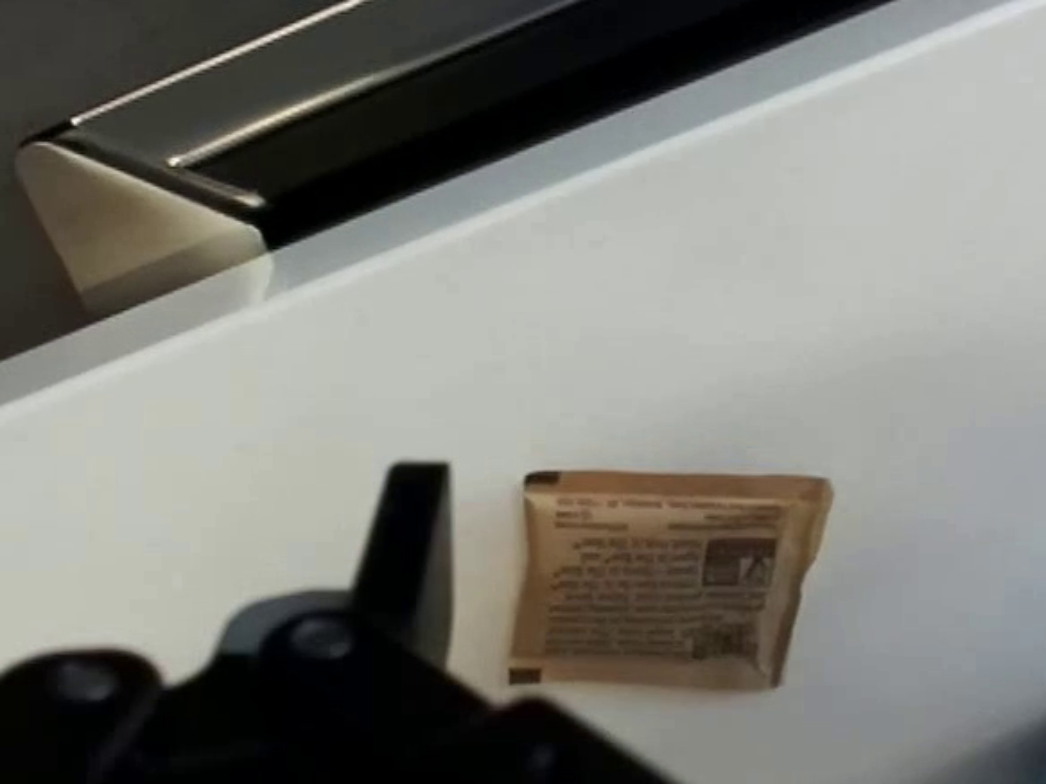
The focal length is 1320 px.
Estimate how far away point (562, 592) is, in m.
0.259
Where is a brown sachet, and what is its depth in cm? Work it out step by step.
Pixel: (668, 578)
Edges: (523, 575), (803, 584)
Span in the image = sqrt((803 - 523)**2 + (584 - 575)**2) = 280 px
Actual span ~ 5.6 cm
Distance = focal length * actual span / span in the image = 1320 * 5.6 / 280 = 26.4 cm
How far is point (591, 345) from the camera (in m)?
0.251
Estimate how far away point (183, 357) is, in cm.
25.0
